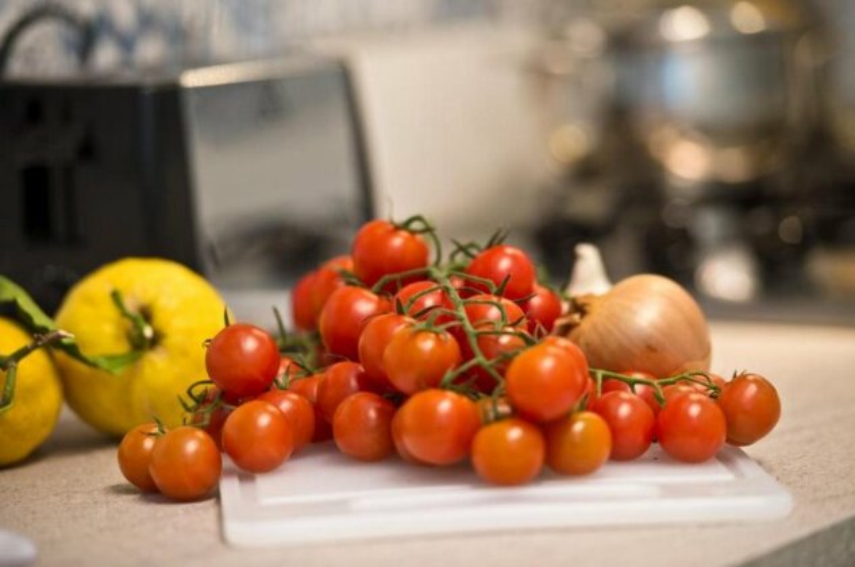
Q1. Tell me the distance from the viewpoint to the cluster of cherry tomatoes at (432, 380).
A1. Seen from the camera, the cluster of cherry tomatoes at (432, 380) lies at a depth of 84.2 cm.

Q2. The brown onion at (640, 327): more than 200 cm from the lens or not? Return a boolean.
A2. False

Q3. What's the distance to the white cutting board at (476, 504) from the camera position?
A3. In this image, the depth of the white cutting board at (476, 504) is roughly 82.1 cm.

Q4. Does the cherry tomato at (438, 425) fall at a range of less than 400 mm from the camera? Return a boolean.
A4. False

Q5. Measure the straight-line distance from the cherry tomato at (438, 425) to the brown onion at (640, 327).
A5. Going straight from the cherry tomato at (438, 425) to the brown onion at (640, 327) covers 14.4 cm.

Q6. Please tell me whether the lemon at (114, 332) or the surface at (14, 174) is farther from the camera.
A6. Measured from the camera, the farther of the lemon at (114, 332) and the surface at (14, 174) is the surface at (14, 174).

